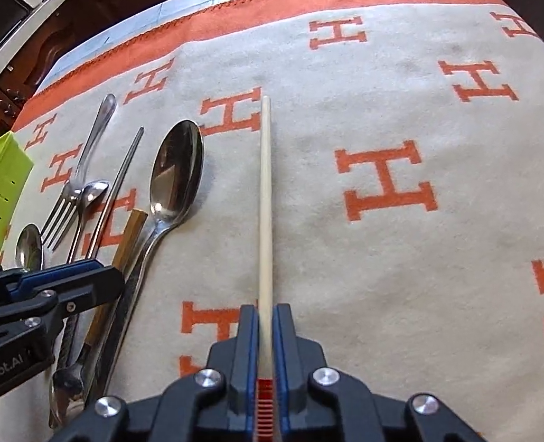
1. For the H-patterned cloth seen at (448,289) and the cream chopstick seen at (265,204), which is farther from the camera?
cream chopstick
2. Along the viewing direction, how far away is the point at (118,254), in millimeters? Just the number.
172
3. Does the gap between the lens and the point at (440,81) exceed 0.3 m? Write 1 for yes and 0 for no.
0
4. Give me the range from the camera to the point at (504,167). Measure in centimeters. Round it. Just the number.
14
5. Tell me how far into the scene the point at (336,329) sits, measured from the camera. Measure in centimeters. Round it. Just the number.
13
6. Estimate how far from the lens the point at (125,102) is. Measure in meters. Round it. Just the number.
0.26
